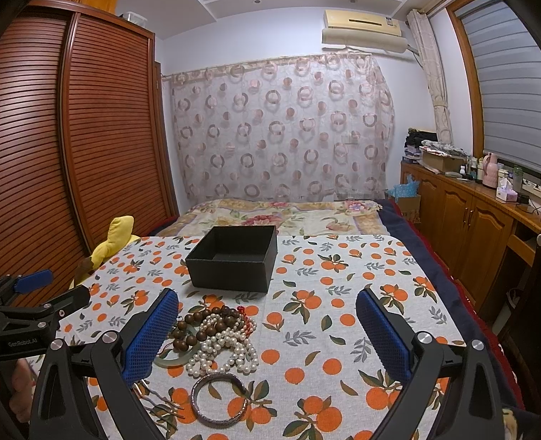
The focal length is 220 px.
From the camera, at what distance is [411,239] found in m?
0.928

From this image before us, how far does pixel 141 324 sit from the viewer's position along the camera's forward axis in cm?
7.1

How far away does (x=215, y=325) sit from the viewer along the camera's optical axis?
9.61 inches

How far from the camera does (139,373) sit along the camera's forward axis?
0.057 m

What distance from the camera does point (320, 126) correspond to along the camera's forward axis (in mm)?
1976

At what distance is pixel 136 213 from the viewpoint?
1.082 meters

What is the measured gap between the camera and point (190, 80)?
6.284 ft

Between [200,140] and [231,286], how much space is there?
2175mm

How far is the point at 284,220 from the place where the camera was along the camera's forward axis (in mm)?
1316

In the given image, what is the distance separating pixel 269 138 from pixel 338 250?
1892mm

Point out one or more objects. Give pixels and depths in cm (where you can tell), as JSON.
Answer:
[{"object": "bangle", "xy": [219, 399]}, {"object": "black box", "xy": [232, 270], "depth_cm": 31.2}, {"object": "bed", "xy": [339, 274], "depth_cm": 34.5}]

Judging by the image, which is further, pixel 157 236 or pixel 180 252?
pixel 157 236

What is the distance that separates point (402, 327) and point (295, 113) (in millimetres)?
2194

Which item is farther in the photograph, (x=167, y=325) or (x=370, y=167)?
(x=370, y=167)

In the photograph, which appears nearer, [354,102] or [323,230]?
[323,230]

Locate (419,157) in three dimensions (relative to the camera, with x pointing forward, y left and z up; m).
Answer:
(1.667, -1.406, 0.609)

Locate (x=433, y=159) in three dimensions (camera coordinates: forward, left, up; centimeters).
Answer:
(137.1, -132.4, 50.9)

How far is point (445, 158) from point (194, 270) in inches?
70.57
